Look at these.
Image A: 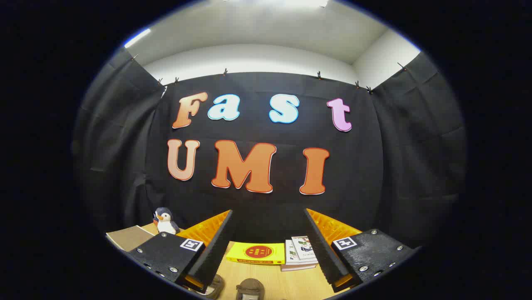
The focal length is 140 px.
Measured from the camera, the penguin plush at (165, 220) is 0.469 m away.
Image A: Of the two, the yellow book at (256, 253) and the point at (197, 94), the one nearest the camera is the yellow book at (256, 253).
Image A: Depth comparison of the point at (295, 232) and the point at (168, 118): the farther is the point at (168, 118).
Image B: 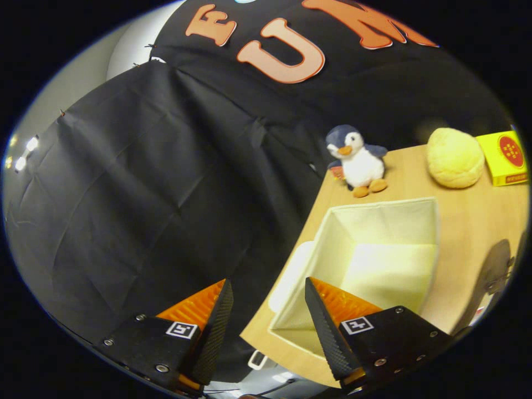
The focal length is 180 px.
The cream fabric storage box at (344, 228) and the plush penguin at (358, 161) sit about 0.227 m from each other.
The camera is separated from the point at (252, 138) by 0.831 m.
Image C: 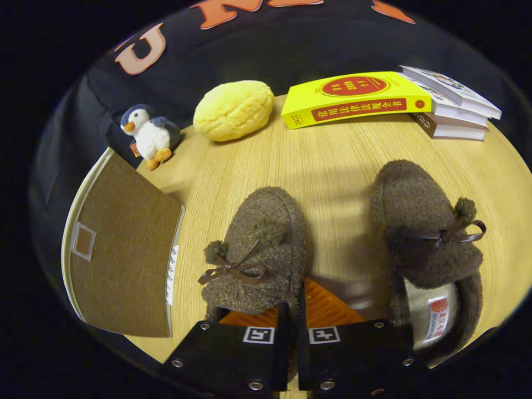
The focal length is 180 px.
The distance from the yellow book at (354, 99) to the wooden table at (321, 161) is 0.135 m.
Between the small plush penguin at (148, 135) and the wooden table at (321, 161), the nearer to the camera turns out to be the wooden table.
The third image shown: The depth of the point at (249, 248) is 0.129 m.
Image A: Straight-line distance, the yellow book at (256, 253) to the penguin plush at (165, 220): 0.498 m.
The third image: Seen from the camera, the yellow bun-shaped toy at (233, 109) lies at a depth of 0.279 m.
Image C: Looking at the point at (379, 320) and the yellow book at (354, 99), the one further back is the yellow book at (354, 99).
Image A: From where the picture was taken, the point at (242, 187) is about 0.742 m away.
